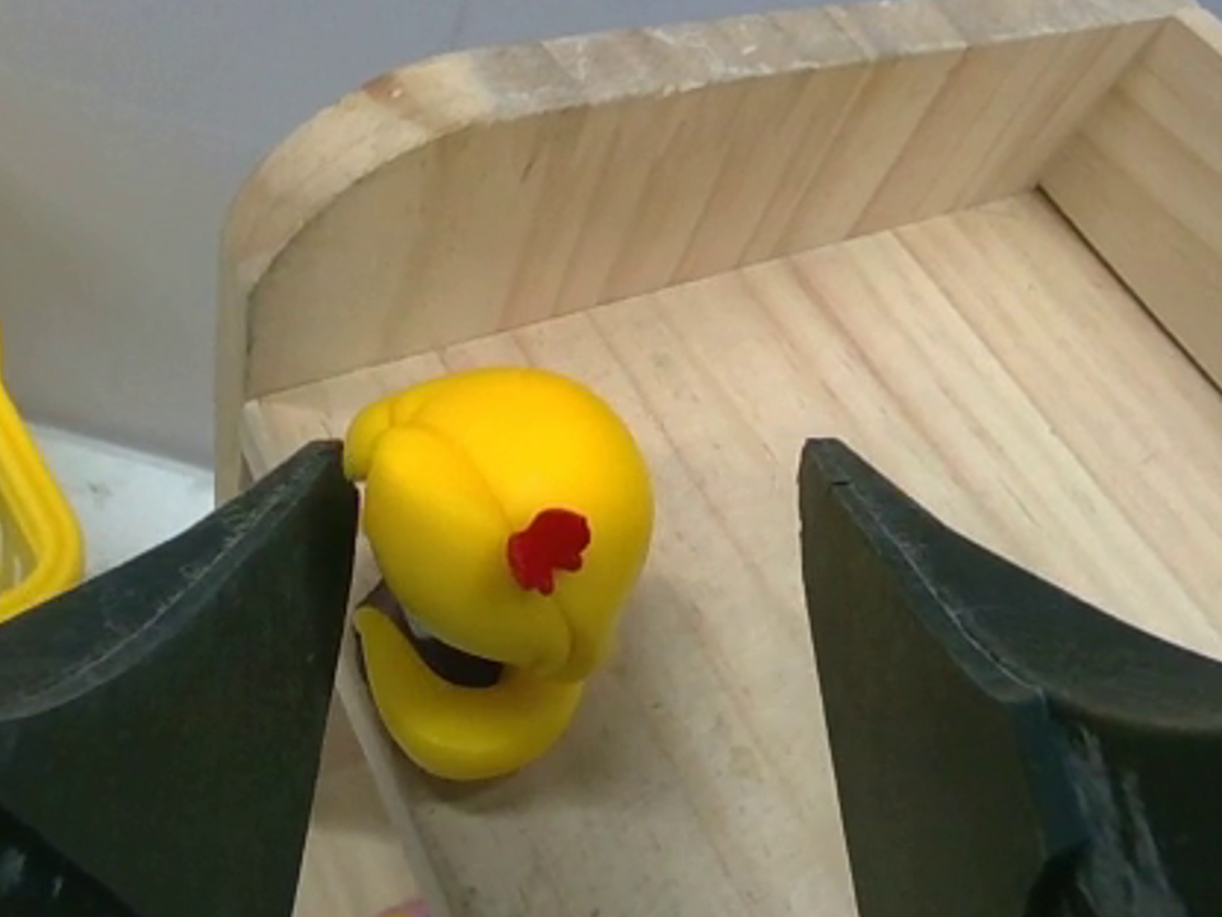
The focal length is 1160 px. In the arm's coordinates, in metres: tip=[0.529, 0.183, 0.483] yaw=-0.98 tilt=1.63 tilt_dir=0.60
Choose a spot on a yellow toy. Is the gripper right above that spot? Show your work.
Yellow toy: pixel (506, 515)
Going straight down, the gripper lands at: (574, 467)
Offset right in the image ≈ -0.012 m
Offset up in the image ≈ -0.021 m
Image right, in the arm's axes = (cos(yaw), sin(yaw)) = (cos(-0.98), sin(-0.98)) = (0.557, -0.830)
Image up, in the arm's axes = (-sin(yaw), cos(yaw)) = (0.830, 0.557)
Move = offset right × image right + offset up × image up = -0.012 × (0.557, -0.830) + (-0.021) × (0.830, 0.557) = (-0.024, -0.002) m
Target = tip + move = (0.529, 0.183) + (-0.024, -0.002) = (0.505, 0.181) m
Length of the move = √((-0.024)² + (-0.002)²) = 0.024 m
Lined up (within 0.02 m)? 0.024 ≥ 0.02, so no
